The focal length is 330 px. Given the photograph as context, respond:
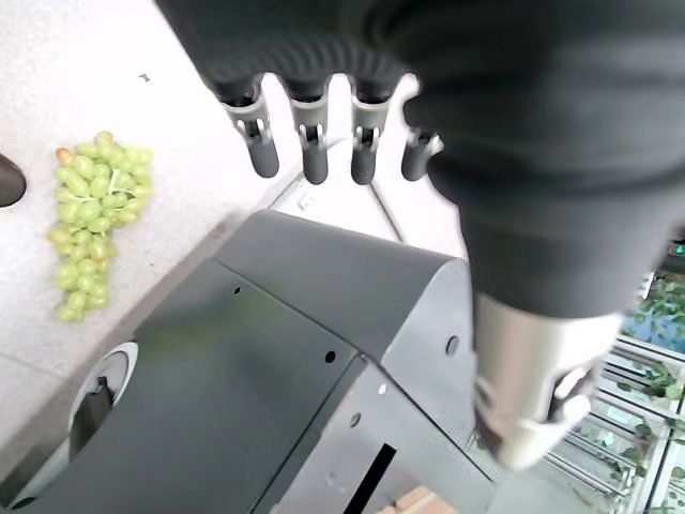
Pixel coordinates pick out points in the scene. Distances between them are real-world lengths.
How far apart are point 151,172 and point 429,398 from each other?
51.9 centimetres

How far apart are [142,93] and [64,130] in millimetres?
118

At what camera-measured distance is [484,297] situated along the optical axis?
6.9 cm

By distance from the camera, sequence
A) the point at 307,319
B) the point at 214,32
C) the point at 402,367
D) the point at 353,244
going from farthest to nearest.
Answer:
the point at 353,244 → the point at 307,319 → the point at 402,367 → the point at 214,32

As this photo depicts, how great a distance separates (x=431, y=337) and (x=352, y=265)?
0.112 m

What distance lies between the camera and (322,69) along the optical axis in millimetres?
76

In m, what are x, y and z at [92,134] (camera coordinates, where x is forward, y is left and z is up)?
(0.462, 0.354, 0.194)

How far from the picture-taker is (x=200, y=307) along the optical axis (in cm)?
45.2

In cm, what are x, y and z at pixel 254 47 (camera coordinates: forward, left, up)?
(7.1, 2.0, 4.8)

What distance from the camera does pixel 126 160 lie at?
45.5 centimetres

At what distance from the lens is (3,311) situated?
16.98 inches

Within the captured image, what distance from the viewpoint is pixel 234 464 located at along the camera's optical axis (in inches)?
10.18

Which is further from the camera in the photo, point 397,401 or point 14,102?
point 14,102

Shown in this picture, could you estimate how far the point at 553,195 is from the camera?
0.049 meters

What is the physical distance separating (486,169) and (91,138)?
58.1 centimetres

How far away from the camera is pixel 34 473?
0.480m

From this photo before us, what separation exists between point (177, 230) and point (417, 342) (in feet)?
1.538

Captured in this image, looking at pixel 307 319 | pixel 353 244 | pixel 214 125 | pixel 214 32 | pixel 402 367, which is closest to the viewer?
pixel 214 32

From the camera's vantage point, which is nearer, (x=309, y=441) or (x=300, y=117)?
(x=300, y=117)

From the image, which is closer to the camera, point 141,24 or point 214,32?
point 214,32

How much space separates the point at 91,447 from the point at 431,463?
1.217ft

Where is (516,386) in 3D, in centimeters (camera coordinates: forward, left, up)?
(7.4, -3.6, -2.4)

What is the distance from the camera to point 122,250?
51.8 cm
